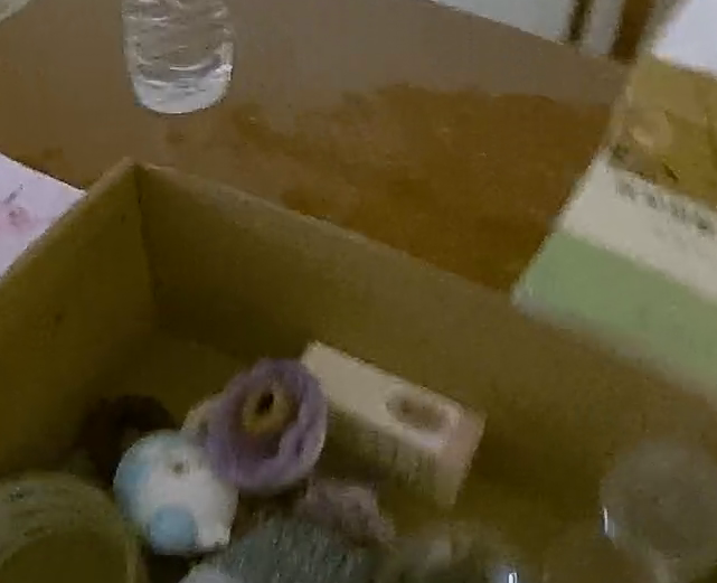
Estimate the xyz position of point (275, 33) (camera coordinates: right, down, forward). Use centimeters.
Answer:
(-5.9, -18.7, 57.7)

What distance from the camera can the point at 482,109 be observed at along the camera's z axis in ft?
1.73

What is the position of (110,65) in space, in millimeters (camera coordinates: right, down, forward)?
(-170, -161, 548)

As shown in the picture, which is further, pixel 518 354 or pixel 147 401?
pixel 147 401

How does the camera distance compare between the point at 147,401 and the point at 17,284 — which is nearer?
the point at 17,284

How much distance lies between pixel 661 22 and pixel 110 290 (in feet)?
3.44

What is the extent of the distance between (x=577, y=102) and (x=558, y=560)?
1.109 ft

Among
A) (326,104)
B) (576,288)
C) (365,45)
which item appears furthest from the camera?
(365,45)

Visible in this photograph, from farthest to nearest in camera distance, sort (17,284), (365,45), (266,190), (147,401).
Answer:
(365,45) → (266,190) → (147,401) → (17,284)

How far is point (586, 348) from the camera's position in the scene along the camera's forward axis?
26.7 cm

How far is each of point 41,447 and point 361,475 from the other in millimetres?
134

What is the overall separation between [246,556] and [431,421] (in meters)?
0.09

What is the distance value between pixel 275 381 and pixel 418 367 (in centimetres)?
5.5

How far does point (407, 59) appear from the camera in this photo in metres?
0.56

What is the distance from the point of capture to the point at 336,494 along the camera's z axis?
30.1 cm

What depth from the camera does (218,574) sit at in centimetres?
27.3

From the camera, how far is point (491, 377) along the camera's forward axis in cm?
29.9

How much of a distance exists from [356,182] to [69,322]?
20.8 centimetres

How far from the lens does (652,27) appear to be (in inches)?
45.10

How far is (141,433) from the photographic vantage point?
34.2cm

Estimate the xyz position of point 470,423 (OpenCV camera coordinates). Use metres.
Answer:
(0.043, 0.050, 0.317)

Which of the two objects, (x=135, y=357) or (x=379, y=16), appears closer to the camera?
(x=135, y=357)

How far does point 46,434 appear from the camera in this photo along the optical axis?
325 mm
